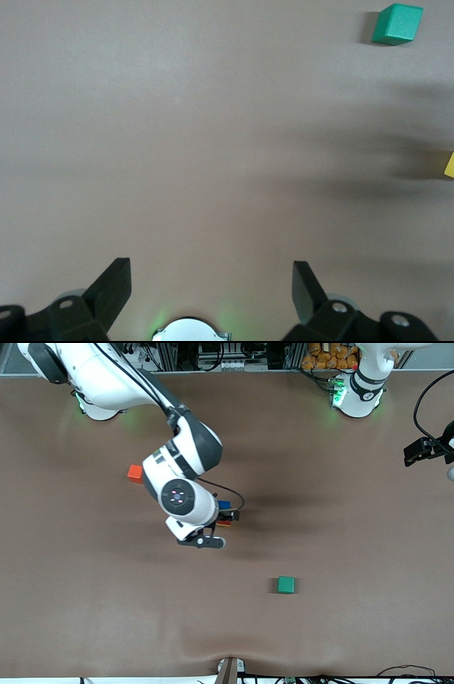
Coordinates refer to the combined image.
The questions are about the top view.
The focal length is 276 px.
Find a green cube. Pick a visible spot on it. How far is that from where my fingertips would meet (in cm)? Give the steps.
Where the fingertips would meet: pixel (211, 277), depth ~ 16.4 cm
Green cube: pixel (396, 23), depth ~ 44.5 cm
Forward = object depth - fingertip depth = 44.5 - 16.4 = 28.1 cm
Right of the fingertips ~ 28.5 cm
Down from the fingertips ~ -30.7 cm
Distance = sqrt(forward**2 + right**2 + down**2) = sqrt(28.1**2 + 28.5**2 + (-30.7)**2) = 50.4 cm
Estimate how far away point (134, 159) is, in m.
0.58
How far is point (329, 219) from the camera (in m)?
0.60
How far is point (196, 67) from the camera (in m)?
0.52
